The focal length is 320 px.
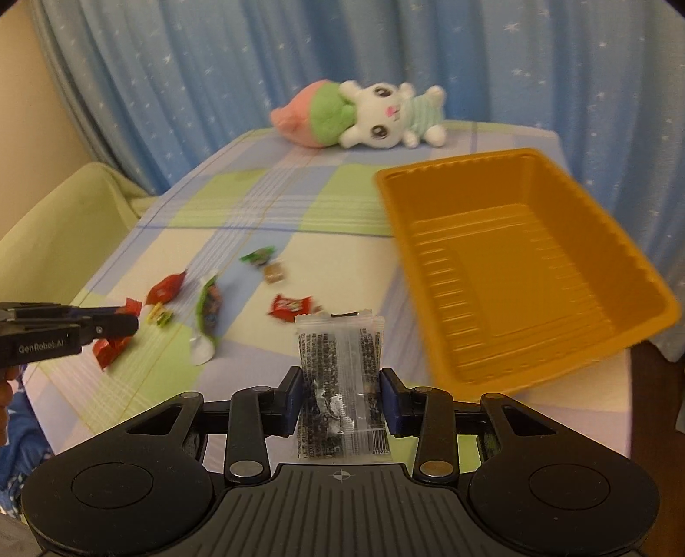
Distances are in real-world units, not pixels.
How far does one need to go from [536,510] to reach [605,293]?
287 millimetres

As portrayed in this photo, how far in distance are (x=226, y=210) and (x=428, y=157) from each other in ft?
1.134

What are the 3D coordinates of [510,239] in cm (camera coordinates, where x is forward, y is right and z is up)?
(32.5, 18.4, 4.5)

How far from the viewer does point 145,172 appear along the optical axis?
1220 millimetres

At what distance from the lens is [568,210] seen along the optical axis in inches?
11.00

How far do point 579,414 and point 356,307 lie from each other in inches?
8.85

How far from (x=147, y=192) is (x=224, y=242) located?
46.19 inches

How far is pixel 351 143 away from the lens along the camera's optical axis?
55.8 cm

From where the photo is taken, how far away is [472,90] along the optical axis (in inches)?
24.60

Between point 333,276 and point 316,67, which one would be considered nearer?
point 333,276

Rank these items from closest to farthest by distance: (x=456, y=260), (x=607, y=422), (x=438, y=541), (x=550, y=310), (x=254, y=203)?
(x=438, y=541), (x=607, y=422), (x=550, y=310), (x=456, y=260), (x=254, y=203)

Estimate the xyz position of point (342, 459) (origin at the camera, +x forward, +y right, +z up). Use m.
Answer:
(0.115, 0.000, -0.071)

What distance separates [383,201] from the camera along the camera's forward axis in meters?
0.311

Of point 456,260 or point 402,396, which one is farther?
point 456,260

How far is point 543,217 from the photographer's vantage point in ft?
1.067

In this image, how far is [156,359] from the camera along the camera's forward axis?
321 mm

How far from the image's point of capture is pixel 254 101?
821 mm
